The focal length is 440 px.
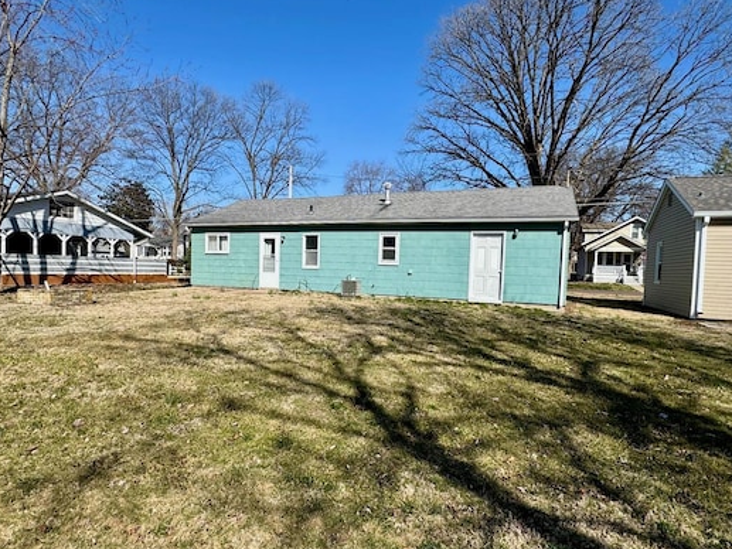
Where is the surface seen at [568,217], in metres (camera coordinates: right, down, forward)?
(5.20, -1.47, 11.71)

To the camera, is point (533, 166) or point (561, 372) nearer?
point (561, 372)

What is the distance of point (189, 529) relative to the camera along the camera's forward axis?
7.54 ft

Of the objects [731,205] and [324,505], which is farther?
[731,205]

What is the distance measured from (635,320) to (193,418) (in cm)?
1017

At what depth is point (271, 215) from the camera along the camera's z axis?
636 inches

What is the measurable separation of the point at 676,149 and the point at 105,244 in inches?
1212

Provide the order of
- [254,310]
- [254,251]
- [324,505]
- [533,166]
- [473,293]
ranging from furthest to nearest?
[533,166], [254,251], [473,293], [254,310], [324,505]

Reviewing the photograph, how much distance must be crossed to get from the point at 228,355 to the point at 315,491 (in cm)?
324

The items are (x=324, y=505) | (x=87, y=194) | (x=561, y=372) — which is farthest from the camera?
(x=87, y=194)

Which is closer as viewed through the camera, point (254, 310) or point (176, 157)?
point (254, 310)

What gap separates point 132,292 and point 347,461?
44.8ft

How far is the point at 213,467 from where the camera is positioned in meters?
2.91

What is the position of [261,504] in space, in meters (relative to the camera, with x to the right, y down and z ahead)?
(-0.62, 1.35, 2.54)

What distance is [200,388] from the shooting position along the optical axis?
4.32 meters

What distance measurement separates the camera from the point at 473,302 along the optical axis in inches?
505

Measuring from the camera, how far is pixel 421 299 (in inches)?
521

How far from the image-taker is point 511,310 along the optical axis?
11.1 metres

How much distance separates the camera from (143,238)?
23791mm

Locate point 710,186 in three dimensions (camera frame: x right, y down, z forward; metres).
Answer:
(9.05, -2.32, 12.16)

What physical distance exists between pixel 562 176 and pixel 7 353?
90.4 ft

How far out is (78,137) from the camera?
12.8 m

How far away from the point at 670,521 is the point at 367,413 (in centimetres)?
220
